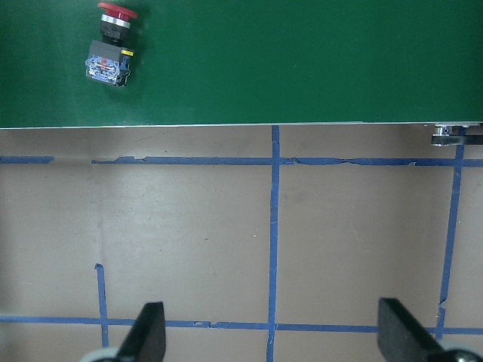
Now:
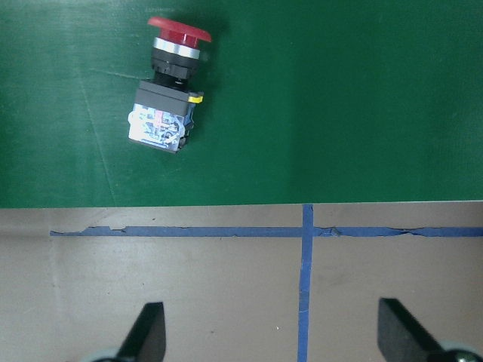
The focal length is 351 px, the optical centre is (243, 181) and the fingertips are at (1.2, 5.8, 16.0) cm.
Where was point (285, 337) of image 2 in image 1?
[260, 243]
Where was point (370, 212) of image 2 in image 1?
[320, 146]
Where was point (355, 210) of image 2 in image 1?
[309, 145]
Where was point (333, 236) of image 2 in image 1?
[294, 164]
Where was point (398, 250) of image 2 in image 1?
[341, 175]
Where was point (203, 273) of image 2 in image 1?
[200, 192]
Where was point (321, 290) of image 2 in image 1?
[286, 206]
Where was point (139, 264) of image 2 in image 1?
[155, 185]
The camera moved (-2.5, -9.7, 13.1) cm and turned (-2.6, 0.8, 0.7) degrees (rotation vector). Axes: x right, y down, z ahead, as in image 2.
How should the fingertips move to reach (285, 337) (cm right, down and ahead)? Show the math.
Same point in image 1: (260, 243)
Lens distortion: small
Without the rotation = (260, 243) rotated by (2.6, -0.8, -0.7) degrees = (256, 226)
Disparity in y = 226 - 337 = -111 px
Pixels from centre = 226 - 181 = 45 px
Depth = (focal length * move down - pixels from centre * move ahead) / disparity = (351 * (-9.7) - 45 * 13.1) / (-111) = (-3404.7 - 589.5) / (-111) = -3994.2 / (-111) = 36.0 cm
Right of the camera = (x - centre x) * depth / focal length = (285 - 243) * 36.0 / 351 = 4.3 cm
Down from the camera = (y - centre y) * depth / focal length = (337 - 181) * 36.0 / 351 = 16.0 cm
From the fingertips = (right, down, depth) - fingertips = (4.3, 16.0, 36.0) - (1.2, 5.8, 16.0) = (3.1, 10.2, 20.0) cm
Would closing now pinch that exact spot? no
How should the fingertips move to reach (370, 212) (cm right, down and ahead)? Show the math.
Same point in image 1: (320, 146)
Lens distortion: small
Without the rotation = (320, 146) rotated by (2.6, -0.8, -0.7) degrees = (315, 129)
Disparity in y = 129 - 212 = -83 px
Pixels from centre = 129 - 181 = -52 px
Depth = (focal length * move down - pixels from centre * move ahead) / disparity = (351 * (-9.7) - (-52) * 13.1) / (-83) = (-3404.7 - (-681.2)) / (-83) = -2723.5 / (-83) = 32.8 cm
Right of the camera = (x - centre x) * depth / focal length = (370 - 243) * 32.8 / 351 = 11.9 cm
Down from the camera = (y - centre y) * depth / focal length = (212 - 181) * 32.8 / 351 = 2.9 cm
From the fingertips = (right, down, depth) - fingertips = (11.9, 2.9, 32.8) - (1.2, 5.8, 16.0) = (10.7, -2.9, 16.8) cm
Would closing now pinch that exact spot? no
